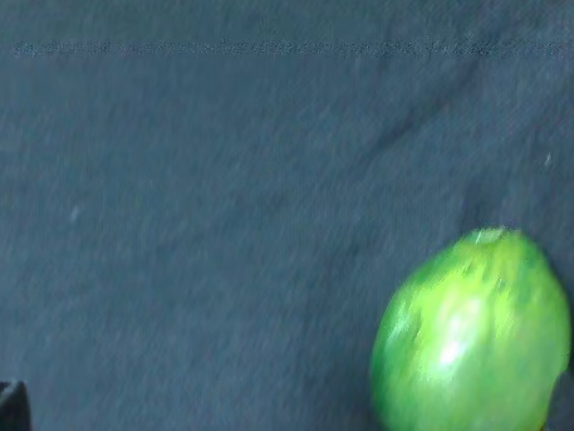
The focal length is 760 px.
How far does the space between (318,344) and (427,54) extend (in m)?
0.124

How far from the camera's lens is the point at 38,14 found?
1.004 ft

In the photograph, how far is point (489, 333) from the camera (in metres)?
0.253

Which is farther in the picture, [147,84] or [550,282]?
[147,84]

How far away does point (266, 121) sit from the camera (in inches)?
12.12

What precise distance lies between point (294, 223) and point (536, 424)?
0.116m

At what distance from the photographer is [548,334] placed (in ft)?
0.851

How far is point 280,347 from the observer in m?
0.312

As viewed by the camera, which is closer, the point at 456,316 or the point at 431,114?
the point at 456,316

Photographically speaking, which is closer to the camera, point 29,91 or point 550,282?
point 550,282

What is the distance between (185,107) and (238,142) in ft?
0.084

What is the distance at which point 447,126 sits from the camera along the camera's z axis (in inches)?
12.12

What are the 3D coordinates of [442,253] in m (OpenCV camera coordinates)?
(0.056, 0.014, 0.279)

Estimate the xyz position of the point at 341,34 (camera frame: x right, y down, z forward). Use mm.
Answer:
(21, -71, 306)

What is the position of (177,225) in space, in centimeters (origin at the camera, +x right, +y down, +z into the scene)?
(-4.5, 0.4, 31.0)

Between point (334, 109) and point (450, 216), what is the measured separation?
0.063m

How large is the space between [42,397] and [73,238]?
0.224 feet

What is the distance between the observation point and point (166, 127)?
308 millimetres

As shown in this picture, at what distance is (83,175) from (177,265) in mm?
53

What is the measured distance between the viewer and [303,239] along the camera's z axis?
310 mm

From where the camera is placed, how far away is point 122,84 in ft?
1.009
